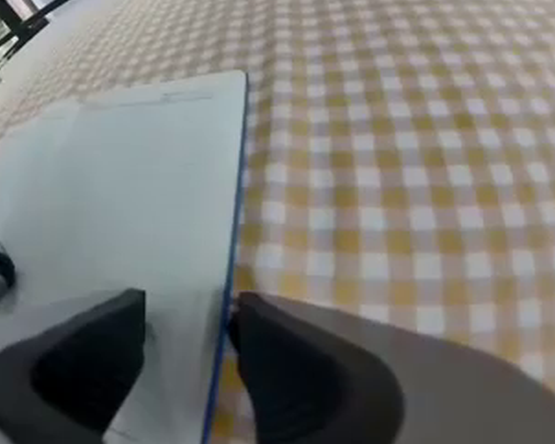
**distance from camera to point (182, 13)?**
Maybe 9.0 inches.

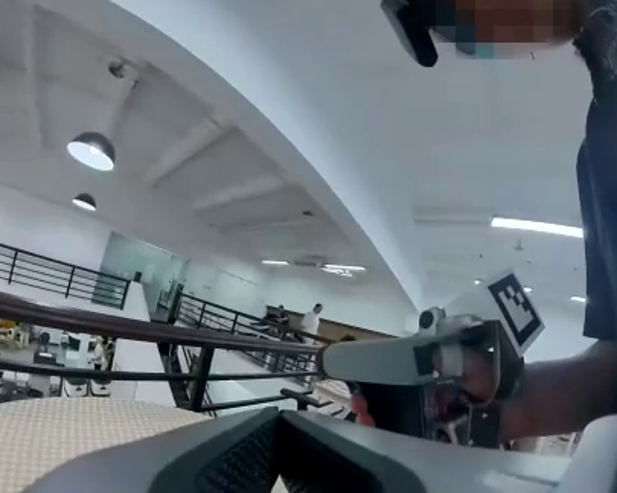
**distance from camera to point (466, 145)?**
Maybe 113.4 inches.

